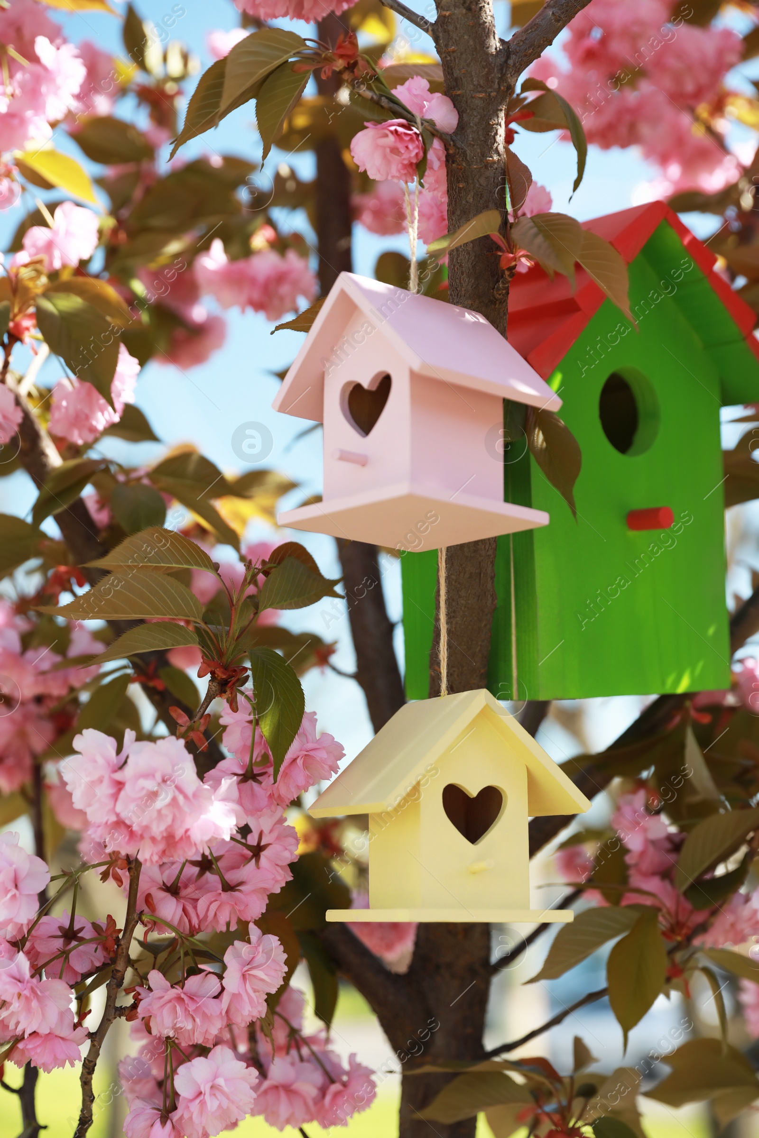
the birdhouse base platform located at (413, 517) distance to camera: 53.1 centimetres
sensor-to-pink roof located at (415, 342) distance: 51.5 centimetres
true distance the twine hanging string located at (443, 621) to the birdhouse base platform located at (413, 517): 4.6 centimetres
viewer distance to the twine hanging string located at (443, 621): 55.6 centimetres
